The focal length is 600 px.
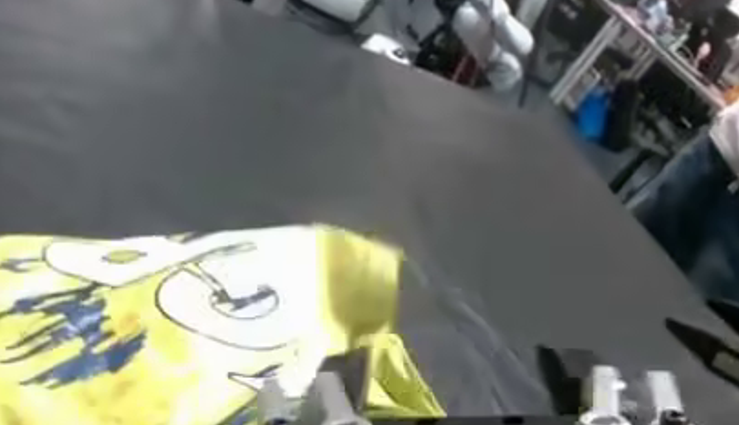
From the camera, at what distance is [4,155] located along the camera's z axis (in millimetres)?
294

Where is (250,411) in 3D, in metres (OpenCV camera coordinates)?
(-0.043, 0.072, 0.223)

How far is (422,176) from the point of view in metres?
0.50

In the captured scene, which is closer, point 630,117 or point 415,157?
point 415,157

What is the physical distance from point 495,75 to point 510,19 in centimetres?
41.4

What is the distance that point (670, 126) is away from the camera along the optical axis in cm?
348.0

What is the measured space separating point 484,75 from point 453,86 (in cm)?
159.2

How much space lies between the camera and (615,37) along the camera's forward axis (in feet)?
11.95

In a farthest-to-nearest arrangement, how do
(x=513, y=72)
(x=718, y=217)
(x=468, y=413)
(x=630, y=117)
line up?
(x=630, y=117) > (x=513, y=72) > (x=718, y=217) > (x=468, y=413)

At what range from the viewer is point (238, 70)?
0.46 metres

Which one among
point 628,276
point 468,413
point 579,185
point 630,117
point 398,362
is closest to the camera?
point 398,362

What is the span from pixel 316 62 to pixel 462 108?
193mm

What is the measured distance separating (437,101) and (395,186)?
0.20 meters

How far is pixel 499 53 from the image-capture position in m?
2.06

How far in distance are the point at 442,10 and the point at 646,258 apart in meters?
1.67

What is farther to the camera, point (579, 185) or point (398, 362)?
point (579, 185)

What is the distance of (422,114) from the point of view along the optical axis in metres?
0.59

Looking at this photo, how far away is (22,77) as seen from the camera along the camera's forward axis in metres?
0.34

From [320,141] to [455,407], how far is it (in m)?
0.22

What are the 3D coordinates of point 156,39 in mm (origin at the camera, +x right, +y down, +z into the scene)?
(-146, -120, 431)

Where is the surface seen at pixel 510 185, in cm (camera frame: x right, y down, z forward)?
(13.9, -2.7, 57.9)

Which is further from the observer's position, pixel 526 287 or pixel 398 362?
pixel 526 287

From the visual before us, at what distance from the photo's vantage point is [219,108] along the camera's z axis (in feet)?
1.35
